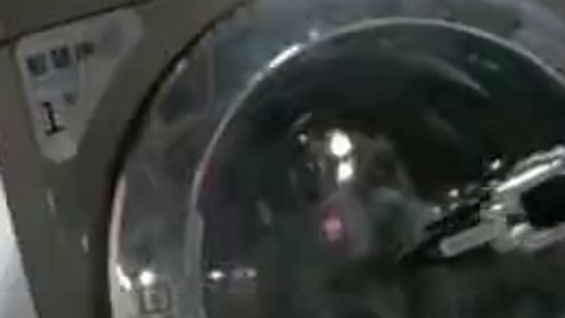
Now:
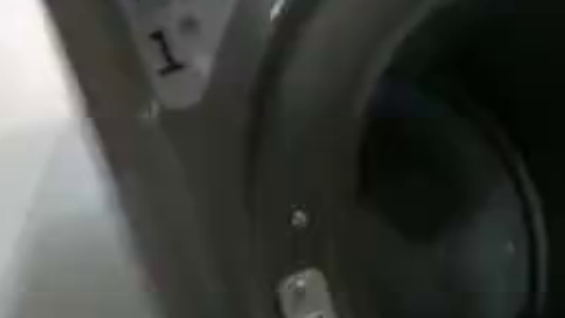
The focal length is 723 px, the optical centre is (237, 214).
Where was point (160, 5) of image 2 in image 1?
[50, 82]
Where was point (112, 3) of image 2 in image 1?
[18, 78]
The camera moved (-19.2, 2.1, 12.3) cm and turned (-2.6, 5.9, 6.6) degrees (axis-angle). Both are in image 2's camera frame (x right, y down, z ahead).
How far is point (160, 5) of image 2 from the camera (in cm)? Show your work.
In image 1: (50, 82)
Lens distortion: small
Without the rotation = (50, 82) rotated by (2.6, -5.9, -6.6) degrees = (-51, 71)
Parallax in x = -51 - 160 = -211 px
Pixels from centre = -51 - 237 = -288 px
Depth = (focal length · move right - pixels from centre · move ahead) / parallax = (723 · (-19.2) - (-288) · 12.3) / (-211) = (-13881.6 - (-3542.4)) / (-211) = -10339.2 / (-211) = 49.0 cm
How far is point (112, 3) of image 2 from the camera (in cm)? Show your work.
In image 1: (18, 78)
Lens distortion: small
Without the rotation = (18, 78) rotated by (2.6, -5.9, -6.6) degrees = (-86, 70)
Parallax in x = -86 - 112 = -198 px
Pixels from centre = -86 - 237 = -323 px
Depth = (focal length · move right - pixels from centre · move ahead) / parallax = (723 · (-19.2) - (-323) · 12.3) / (-198) = (-13881.6 - (-3972.9)) / (-198) = -9908.7 / (-198) = 50.0 cm
